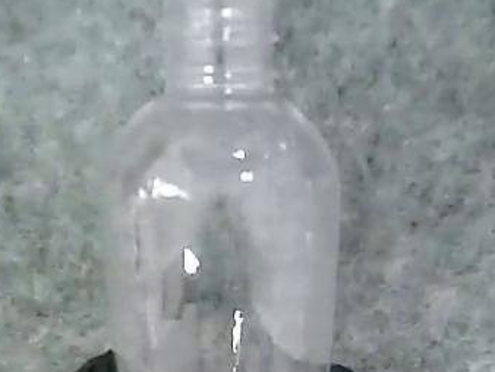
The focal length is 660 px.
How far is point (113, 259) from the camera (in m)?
0.127
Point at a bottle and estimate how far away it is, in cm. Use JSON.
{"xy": [224, 186], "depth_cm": 11.7}
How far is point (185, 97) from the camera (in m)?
0.116
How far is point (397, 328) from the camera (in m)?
0.140
